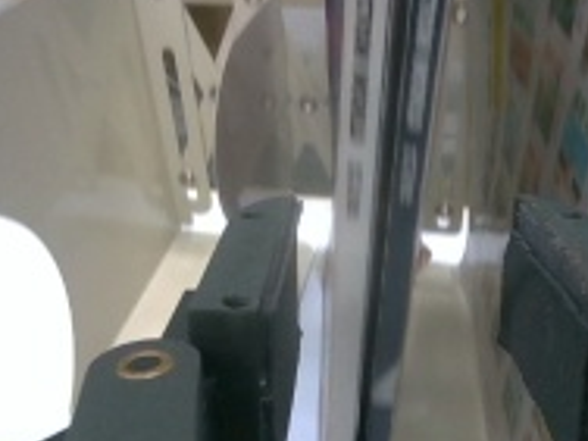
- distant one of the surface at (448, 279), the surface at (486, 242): The surface at (448, 279)
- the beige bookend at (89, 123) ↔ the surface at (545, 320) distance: 26 centimeters
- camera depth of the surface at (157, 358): 7 centimeters
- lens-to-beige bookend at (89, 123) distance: 31 centimeters
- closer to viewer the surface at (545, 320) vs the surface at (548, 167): The surface at (545, 320)
